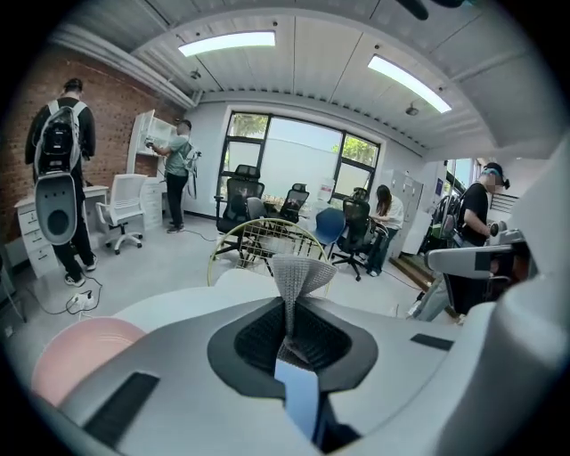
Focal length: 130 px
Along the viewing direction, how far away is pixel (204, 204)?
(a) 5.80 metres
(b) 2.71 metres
b
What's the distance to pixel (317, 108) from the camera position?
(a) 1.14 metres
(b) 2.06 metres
b
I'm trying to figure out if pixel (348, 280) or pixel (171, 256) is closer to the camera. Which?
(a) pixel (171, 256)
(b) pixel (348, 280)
a
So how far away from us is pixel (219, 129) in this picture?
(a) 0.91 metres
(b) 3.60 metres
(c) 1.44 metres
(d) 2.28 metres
d
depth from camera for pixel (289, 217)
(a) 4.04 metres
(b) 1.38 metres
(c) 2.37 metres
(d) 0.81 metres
c
